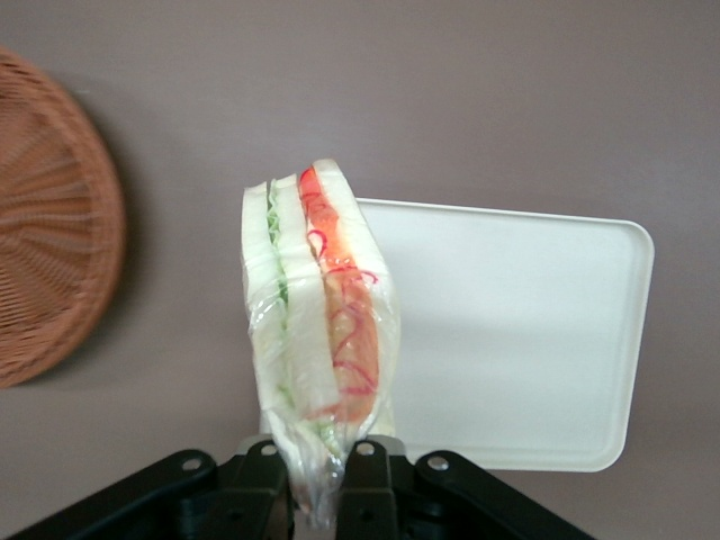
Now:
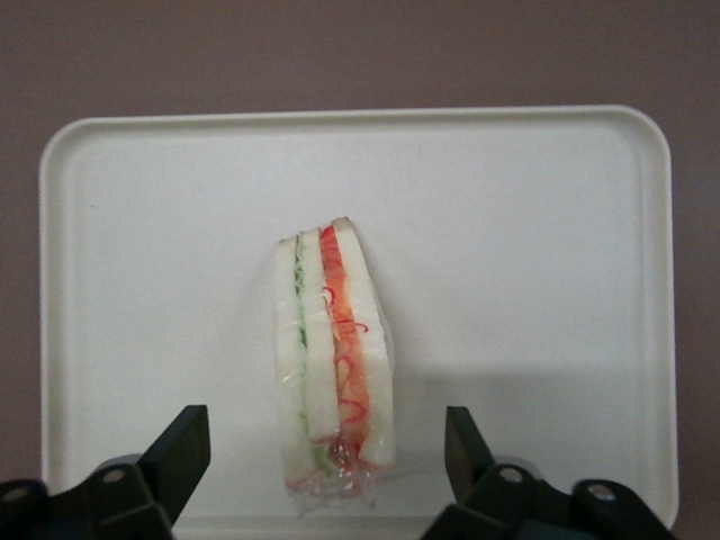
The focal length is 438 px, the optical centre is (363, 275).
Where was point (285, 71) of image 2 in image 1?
[433, 171]
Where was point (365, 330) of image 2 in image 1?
moved
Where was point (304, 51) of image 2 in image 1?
[447, 159]
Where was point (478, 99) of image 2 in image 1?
[550, 204]
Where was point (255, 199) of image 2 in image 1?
[407, 253]
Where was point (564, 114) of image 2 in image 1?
[599, 219]
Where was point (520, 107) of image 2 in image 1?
[575, 213]
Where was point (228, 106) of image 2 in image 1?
[395, 190]
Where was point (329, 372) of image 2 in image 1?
moved
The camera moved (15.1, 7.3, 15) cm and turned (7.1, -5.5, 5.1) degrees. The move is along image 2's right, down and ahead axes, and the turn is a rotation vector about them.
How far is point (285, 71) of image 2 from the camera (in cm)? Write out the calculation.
Match in image 1: (433, 171)
Lens distortion: small
Without the rotation = (433, 171) rotated by (-7.1, 5.5, -5.1) degrees = (468, 218)
Shift in x = 468 − 285 = 183 px
Pixels from centre = 468 − 363 = 105 px
Depth = (focal length × move right − pixels from centre × move ahead) / shift = (438 × 15.1 − 105 × 15) / 183 = (6613.8 − 1575) / 183 = 5038.8 / 183 = 27.5 cm
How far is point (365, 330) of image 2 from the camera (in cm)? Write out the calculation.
Match in image 1: it moved, so can't triangulate
Depth ≈ 19.8 cm
